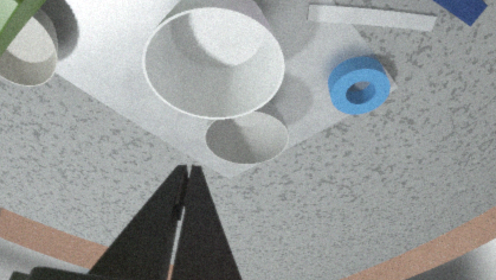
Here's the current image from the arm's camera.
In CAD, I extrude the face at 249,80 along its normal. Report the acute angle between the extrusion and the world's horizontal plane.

12°

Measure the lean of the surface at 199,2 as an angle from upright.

10°

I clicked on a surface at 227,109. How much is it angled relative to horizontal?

80°

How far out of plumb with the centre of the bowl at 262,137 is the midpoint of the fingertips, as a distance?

14.3 centimetres

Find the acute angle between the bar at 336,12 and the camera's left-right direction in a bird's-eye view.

1°

